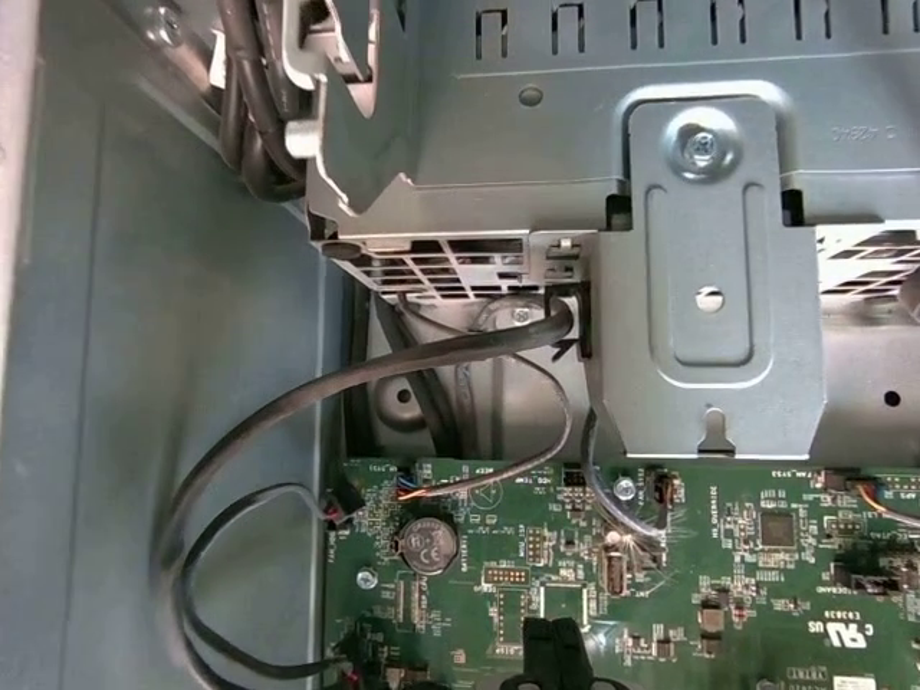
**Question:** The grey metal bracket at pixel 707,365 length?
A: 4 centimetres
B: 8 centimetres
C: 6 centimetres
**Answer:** B

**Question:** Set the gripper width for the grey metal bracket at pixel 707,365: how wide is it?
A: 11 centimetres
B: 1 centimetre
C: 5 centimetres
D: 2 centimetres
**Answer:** C

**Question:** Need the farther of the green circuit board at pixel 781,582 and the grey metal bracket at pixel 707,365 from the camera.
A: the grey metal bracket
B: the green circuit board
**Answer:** B

